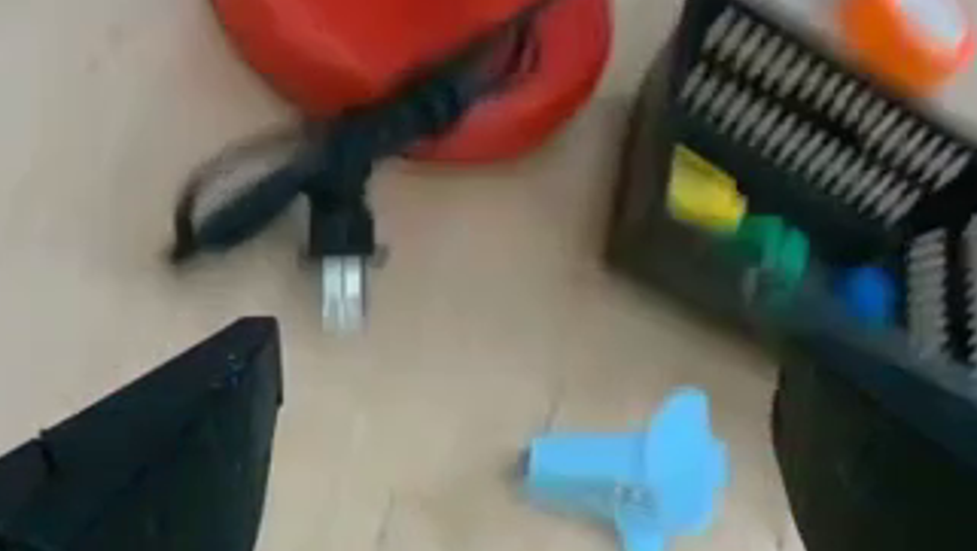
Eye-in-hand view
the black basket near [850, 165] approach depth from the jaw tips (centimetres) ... 27.1
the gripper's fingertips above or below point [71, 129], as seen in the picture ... below
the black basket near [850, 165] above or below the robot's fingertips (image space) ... above
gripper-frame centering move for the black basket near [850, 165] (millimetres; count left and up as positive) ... -155, -67
